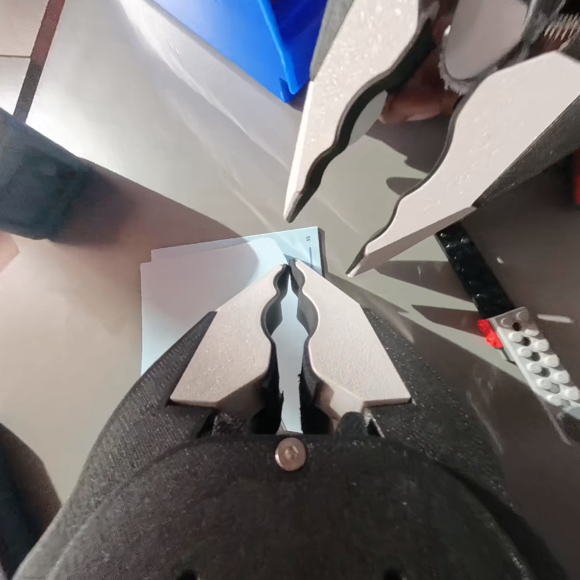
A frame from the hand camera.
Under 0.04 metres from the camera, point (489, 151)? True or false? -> false
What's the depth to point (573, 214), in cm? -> around 13.9 centimetres
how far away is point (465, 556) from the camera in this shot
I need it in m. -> around 0.038 metres
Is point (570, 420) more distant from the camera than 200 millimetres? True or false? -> false
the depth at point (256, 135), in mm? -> around 181 millimetres
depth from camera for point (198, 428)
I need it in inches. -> around 2.3 inches
